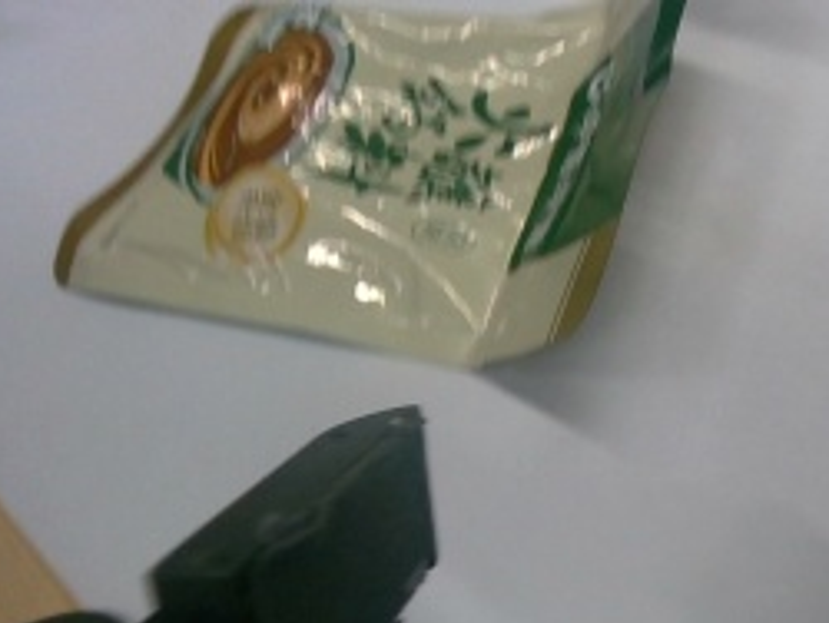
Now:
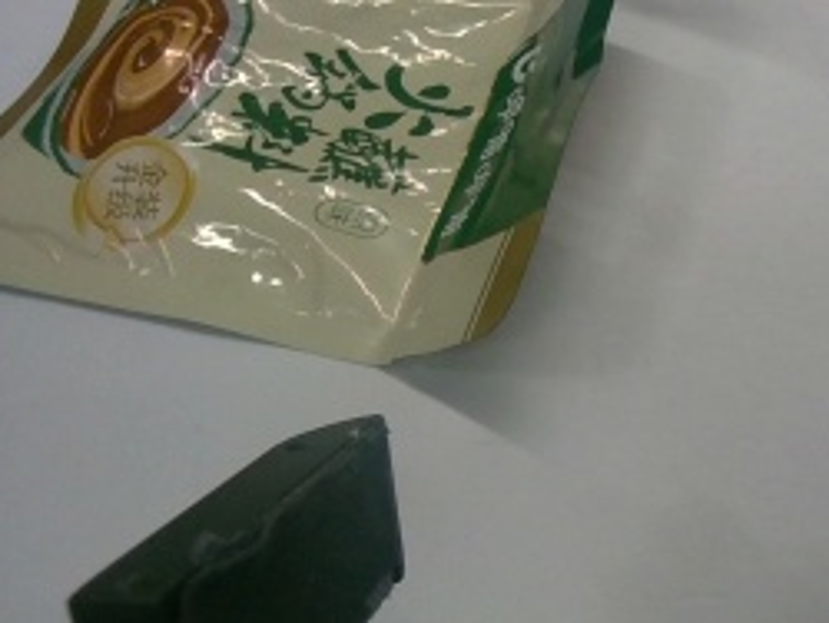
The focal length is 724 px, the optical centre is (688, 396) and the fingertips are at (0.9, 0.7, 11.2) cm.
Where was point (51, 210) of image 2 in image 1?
[186, 236]
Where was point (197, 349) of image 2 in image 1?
[309, 357]
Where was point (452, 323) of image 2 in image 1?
[536, 329]
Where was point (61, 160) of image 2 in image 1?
[194, 191]
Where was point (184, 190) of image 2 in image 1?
[297, 214]
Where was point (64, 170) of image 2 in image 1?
[197, 200]
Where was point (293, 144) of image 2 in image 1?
[391, 169]
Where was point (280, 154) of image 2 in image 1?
[380, 179]
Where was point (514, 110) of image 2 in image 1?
[590, 127]
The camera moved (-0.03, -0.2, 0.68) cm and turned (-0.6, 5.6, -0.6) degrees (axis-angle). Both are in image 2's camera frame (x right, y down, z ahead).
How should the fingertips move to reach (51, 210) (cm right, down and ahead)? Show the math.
Match in image 1: (186, 236)
Lens distortion: small
Corrected for the turn = (186, 236) rotated by (0.6, -5.6, 0.6) degrees = (74, 209)
Shift in x = 74 - 51 = 23 px
Pixels from centre = 74 - 688 = -614 px
Depth = (focal length × move right - pixels from centre × move ahead) / shift = (724 × (-0.03) - (-614) × 0.68) / 23 = (-21.72 - (-417.52)) / 23 = 395.8 / 23 = 17.2 cm
Right of the camera ≈ -15.3 cm
Down from the camera ≈ -4.5 cm
From the fingertips = (right, down, depth) - fingertips = (-15.3, -4.5, 17.2) - (0.9, 0.7, 11.2) = (-16.2, -5.2, 6.0) cm
Between the fingers? no
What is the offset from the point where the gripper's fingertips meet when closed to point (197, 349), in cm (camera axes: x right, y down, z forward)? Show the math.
Match in image 1: (309, 357)
Lens distortion: small, but the point shifts too little to triangulate reliably
Depth ≈ 16.2 cm
Right of the camera = (x - centre x) × depth / focal length = (197 - 688) × 16.2 / 724 = -11.0 cm
Down from the camera = (y - centre y) × depth / focal length = (349 - 396) × 16.2 / 724 = -1.1 cm
From the fingertips = (right, down, depth) - fingertips = (-11.0, -1.1, 16.2) - (0.9, 0.7, 11.2) = (-11.9, -1.8, 5.0) cm
Between the fingers? no
